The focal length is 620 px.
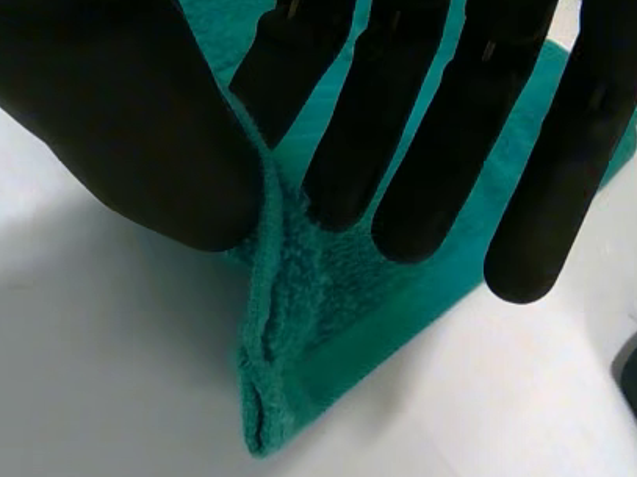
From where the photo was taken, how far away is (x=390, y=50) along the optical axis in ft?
0.437

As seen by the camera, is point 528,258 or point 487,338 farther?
point 487,338

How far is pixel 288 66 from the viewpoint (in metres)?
0.134

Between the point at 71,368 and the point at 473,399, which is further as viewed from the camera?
the point at 473,399

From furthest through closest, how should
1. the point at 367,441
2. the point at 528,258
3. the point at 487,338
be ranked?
the point at 487,338, the point at 367,441, the point at 528,258

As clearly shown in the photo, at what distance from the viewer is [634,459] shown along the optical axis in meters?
0.218

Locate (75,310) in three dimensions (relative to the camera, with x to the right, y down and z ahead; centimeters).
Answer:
(-5.5, 1.7, 14.0)

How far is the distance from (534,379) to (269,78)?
0.476 ft

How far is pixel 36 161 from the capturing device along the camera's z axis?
0.507 ft

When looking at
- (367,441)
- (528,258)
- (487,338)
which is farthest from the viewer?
(487,338)

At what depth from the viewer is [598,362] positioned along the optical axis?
0.241m

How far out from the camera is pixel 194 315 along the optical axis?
15.4 centimetres

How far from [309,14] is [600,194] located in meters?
0.262

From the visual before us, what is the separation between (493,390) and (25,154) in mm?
154

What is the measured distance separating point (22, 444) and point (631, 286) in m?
0.275

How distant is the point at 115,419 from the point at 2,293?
37 millimetres

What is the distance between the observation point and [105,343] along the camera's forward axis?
0.459ft

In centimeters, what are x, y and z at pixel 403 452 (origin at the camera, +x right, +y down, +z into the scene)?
(2.3, 5.9, 16.6)

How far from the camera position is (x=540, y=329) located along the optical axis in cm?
23.3

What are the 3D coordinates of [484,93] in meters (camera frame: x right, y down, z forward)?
(0.034, -0.030, 0.128)

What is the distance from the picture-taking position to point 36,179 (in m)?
0.152

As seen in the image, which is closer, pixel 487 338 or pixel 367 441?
pixel 367 441

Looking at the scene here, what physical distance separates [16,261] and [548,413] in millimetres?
172
